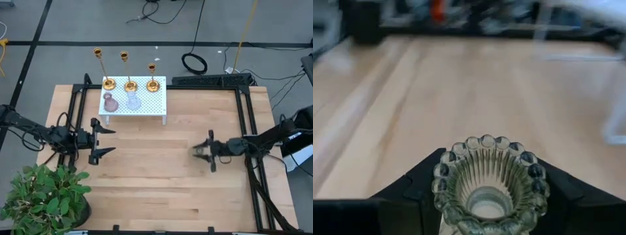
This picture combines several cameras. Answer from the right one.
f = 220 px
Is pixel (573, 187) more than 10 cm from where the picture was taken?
No
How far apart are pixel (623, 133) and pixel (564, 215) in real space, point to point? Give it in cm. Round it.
Best guess: 30 cm.
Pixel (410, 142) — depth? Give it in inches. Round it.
I'd say 10 in.
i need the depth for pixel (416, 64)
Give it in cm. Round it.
It's 46 cm away.
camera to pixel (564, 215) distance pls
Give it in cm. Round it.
Depth: 6 cm.
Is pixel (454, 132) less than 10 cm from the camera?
No
